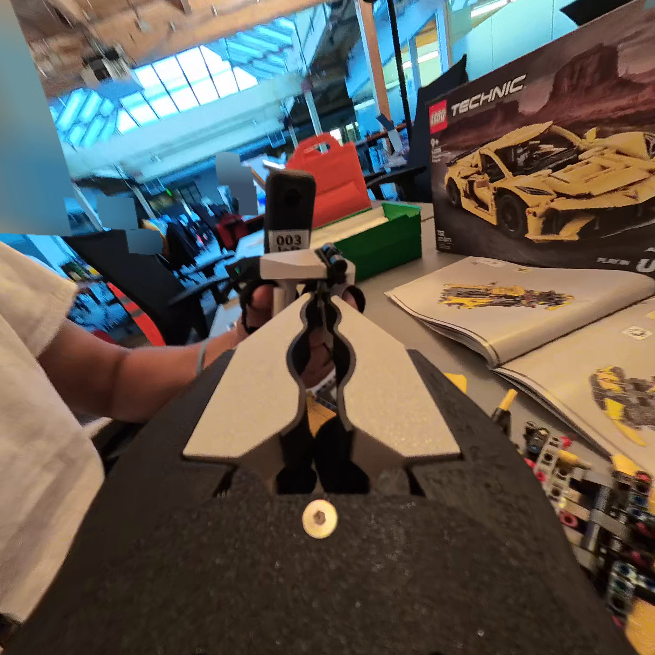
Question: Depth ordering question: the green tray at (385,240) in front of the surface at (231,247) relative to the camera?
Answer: Yes.

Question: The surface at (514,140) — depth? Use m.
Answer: Roughly 0.382 metres.

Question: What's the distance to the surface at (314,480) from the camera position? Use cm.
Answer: Roughly 22.4 centimetres.

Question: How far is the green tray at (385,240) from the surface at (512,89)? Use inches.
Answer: Roughly 10.7 inches.

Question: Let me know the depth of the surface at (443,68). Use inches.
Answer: Roughly 188.1 inches.

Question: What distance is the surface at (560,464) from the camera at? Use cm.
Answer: Roughly 18.6 centimetres.

